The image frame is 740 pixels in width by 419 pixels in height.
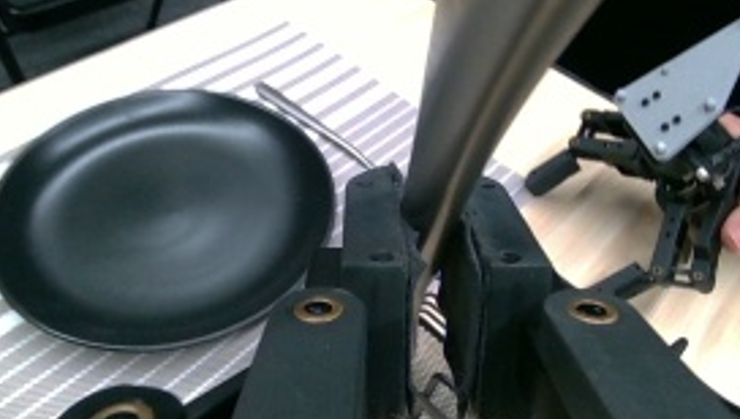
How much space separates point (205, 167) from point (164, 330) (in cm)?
13.0

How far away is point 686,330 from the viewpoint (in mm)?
380

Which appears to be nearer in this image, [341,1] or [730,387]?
[730,387]

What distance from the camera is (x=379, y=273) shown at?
0.078 m

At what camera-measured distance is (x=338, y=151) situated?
0.448 m

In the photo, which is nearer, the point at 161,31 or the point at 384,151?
the point at 384,151

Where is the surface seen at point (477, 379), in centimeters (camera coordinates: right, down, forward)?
(1.5, 2.4, 8.3)

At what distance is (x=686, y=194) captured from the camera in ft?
1.152

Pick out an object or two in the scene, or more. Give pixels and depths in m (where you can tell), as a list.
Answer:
- knife [504, 28]
- plate [159, 216]: 0.383 m

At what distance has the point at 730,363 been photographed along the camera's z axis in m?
0.368

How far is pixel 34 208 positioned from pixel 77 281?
0.062 m

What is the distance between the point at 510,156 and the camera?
0.465 m

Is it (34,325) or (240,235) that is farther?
(240,235)

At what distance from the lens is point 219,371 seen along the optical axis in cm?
33.0

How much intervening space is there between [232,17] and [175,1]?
118.1 centimetres

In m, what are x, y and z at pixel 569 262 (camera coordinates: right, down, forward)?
(0.137, 0.036, 0.405)

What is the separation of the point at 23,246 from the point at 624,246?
39.3 centimetres

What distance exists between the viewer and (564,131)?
0.490m
